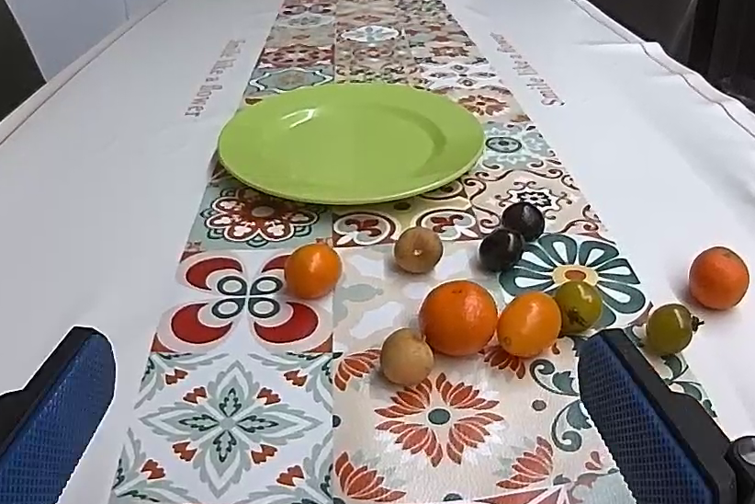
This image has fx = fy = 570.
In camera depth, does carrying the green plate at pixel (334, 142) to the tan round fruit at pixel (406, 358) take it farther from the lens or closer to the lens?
closer

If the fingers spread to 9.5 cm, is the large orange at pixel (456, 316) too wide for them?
no

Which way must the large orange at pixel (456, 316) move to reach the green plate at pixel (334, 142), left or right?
left

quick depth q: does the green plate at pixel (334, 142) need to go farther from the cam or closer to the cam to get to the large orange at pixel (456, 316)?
closer

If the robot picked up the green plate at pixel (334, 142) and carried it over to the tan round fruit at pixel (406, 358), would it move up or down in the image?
down

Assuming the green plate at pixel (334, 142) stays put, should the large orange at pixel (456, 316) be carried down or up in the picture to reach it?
up

